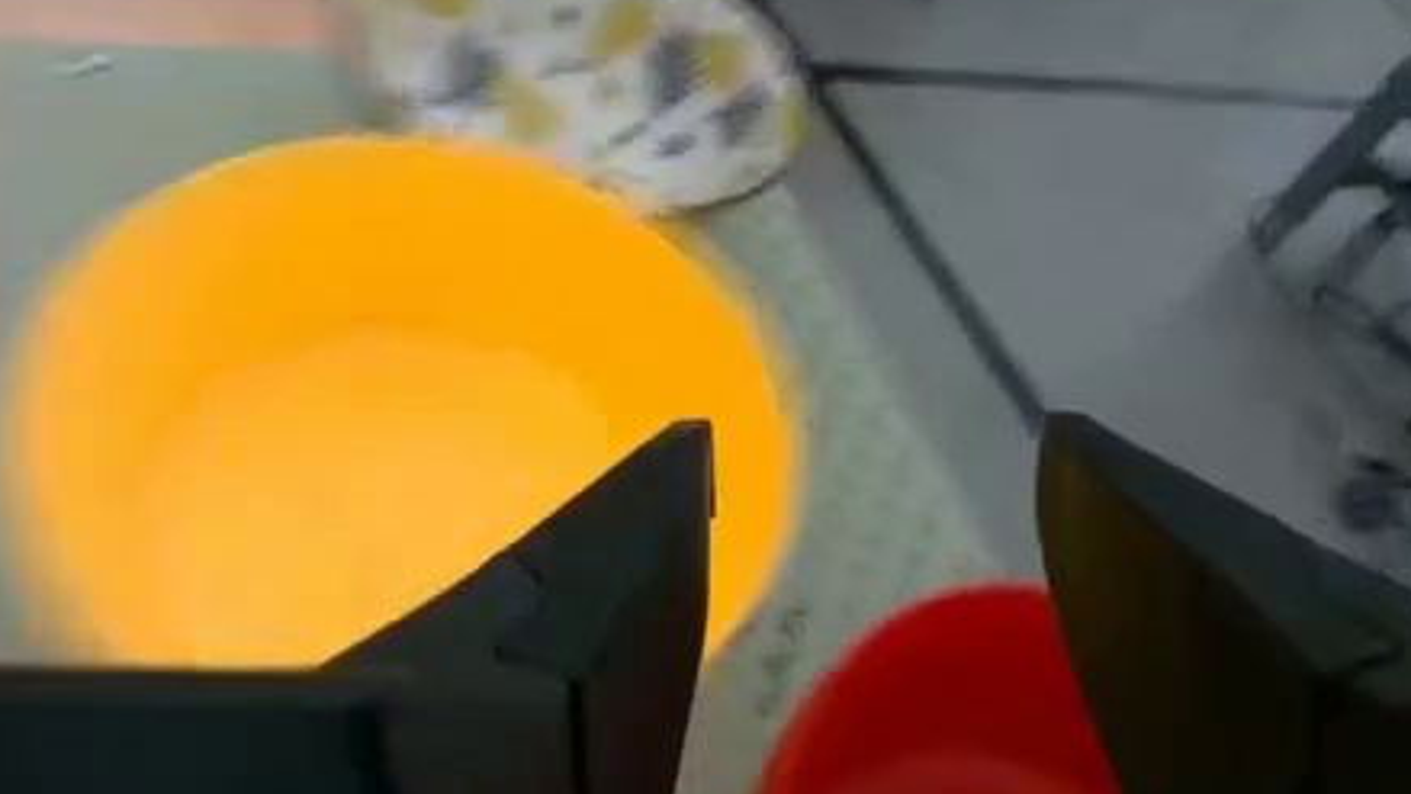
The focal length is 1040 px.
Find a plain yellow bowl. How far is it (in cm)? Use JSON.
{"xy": [380, 332], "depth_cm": 21.3}
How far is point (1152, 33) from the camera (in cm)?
319.3
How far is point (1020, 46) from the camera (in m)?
2.79
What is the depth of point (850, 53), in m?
2.44
